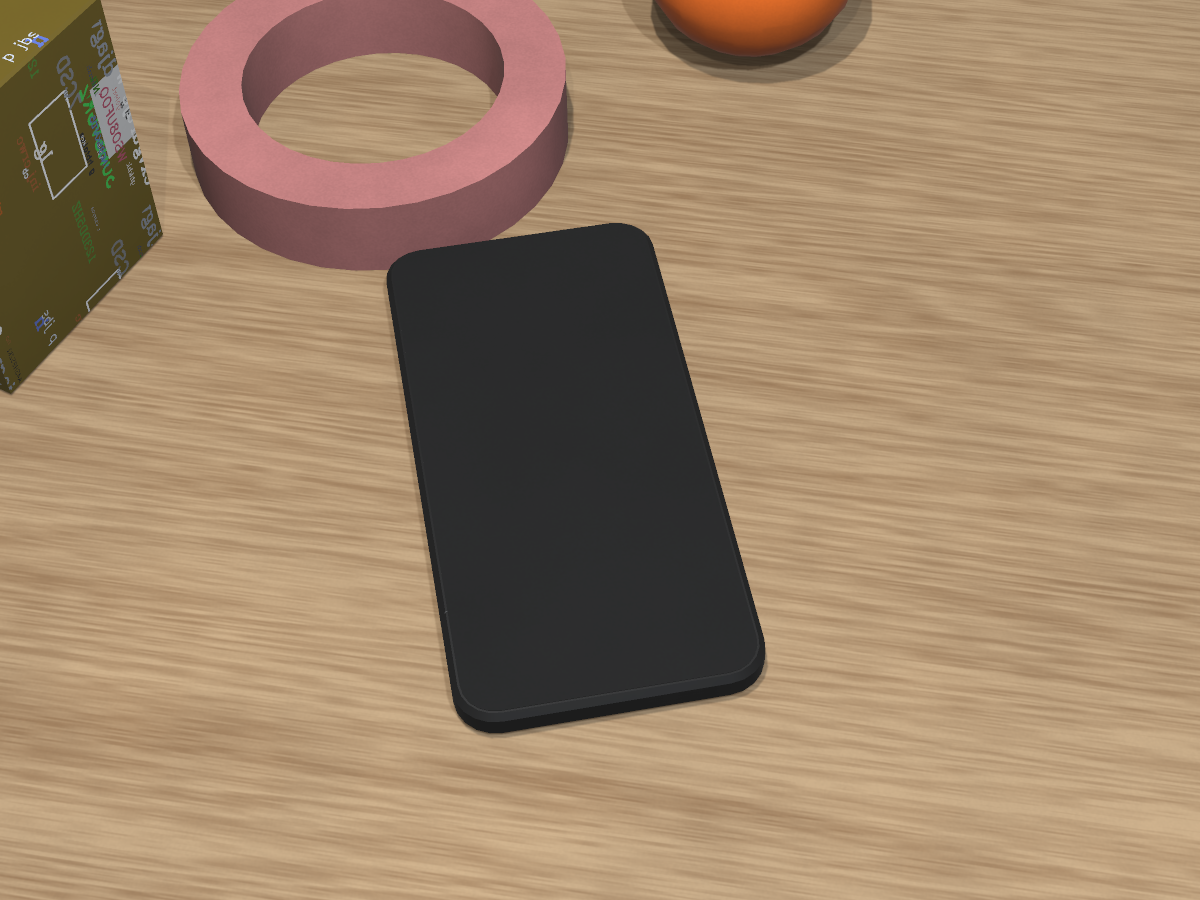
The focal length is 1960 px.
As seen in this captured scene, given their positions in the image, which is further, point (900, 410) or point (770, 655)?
point (900, 410)

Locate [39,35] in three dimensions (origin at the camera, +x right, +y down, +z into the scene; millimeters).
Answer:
(-138, -102, 485)

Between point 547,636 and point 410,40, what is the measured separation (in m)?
0.226

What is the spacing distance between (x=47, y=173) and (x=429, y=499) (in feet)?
0.426

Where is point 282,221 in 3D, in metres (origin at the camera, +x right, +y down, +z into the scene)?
(-0.088, -0.063, 0.543)

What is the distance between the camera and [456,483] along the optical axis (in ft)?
1.617

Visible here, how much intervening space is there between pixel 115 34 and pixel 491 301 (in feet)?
0.576

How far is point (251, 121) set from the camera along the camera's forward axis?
0.555 m

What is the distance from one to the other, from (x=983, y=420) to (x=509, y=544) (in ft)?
0.428

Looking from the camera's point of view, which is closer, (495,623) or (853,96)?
(495,623)

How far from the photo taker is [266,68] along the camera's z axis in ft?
1.925

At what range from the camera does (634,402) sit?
20.02 inches

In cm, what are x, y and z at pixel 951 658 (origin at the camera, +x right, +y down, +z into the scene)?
(8.4, 5.0, 46.8)

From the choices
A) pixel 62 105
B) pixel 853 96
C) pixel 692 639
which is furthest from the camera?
pixel 853 96

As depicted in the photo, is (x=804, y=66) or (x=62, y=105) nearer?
(x=62, y=105)

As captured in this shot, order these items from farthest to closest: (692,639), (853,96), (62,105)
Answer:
(853,96)
(62,105)
(692,639)

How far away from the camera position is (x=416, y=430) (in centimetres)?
50.4

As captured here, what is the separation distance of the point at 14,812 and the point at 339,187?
0.190m

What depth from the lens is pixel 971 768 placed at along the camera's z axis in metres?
0.449

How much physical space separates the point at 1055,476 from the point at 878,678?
0.257ft

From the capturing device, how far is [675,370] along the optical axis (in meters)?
0.515

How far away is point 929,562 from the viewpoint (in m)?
0.485

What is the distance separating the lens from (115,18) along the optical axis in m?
0.623
